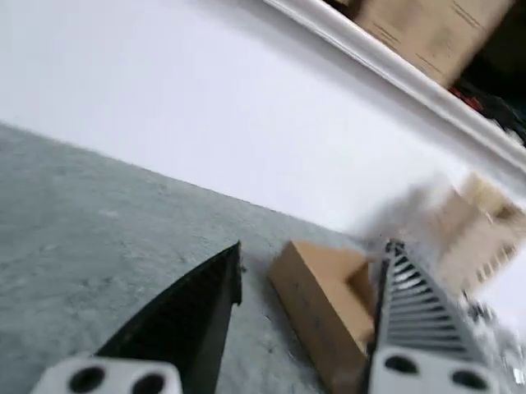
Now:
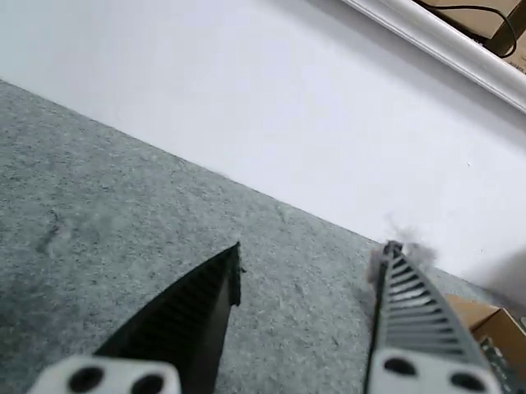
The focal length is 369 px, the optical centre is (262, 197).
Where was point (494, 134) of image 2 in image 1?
[360, 99]
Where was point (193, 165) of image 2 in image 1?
[58, 143]
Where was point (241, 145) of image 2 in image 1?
[113, 118]
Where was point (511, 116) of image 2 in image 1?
[374, 82]
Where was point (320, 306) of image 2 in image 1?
hidden
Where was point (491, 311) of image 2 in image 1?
[366, 259]
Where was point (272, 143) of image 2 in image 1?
[148, 114]
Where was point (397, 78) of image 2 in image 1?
[269, 44]
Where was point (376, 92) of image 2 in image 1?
[251, 59]
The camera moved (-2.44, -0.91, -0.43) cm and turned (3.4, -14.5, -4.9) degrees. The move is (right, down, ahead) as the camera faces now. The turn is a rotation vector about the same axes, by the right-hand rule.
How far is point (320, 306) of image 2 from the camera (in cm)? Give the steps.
Same point in image 1: hidden, so can't triangulate
Depth ≈ 35.3 cm
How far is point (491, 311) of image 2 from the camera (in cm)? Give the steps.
Same point in image 1: (366, 259)
Lens distortion: small
Without the rotation = (366, 259) rotated by (-3.4, 14.5, 4.9) degrees = (472, 304)
Parallax in x = 472 - 491 = -19 px
Pixels from centre = 472 - 262 = 210 px
Depth = (focal length · move right - pixels from centre · move ahead) / parallax = (369 · (-2.44) - 210 · (-0.43)) / (-19) = (-900.36 - (-90.3)) / (-19) = -810.06 / (-19) = 42.6 cm
